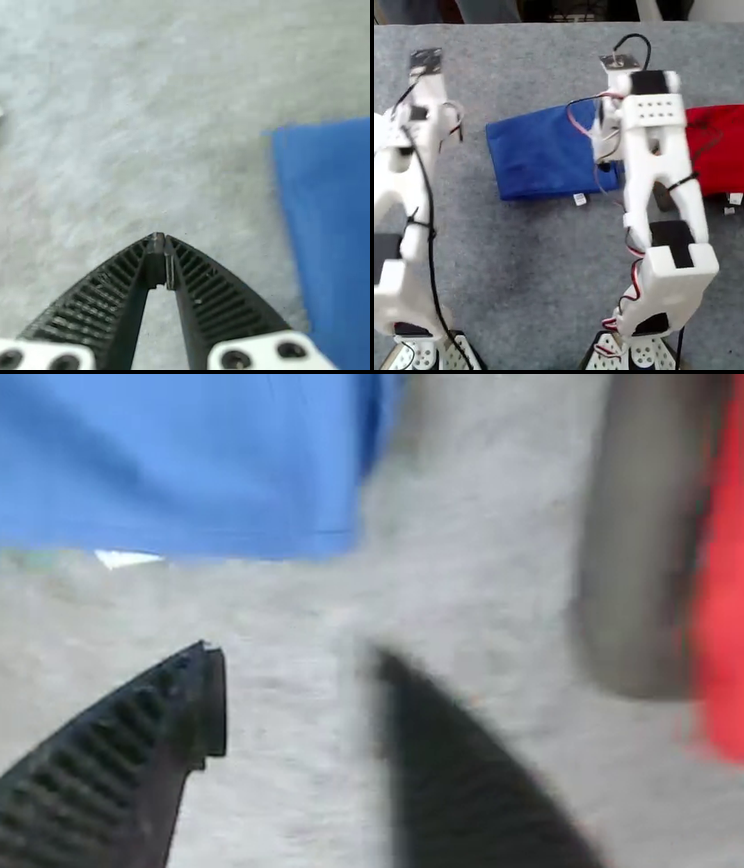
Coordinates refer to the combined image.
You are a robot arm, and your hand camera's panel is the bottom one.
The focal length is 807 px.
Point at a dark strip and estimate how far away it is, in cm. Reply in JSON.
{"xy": [657, 465], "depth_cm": 16.8}
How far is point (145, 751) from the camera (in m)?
0.11
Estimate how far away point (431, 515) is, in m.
0.20
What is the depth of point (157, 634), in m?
0.22
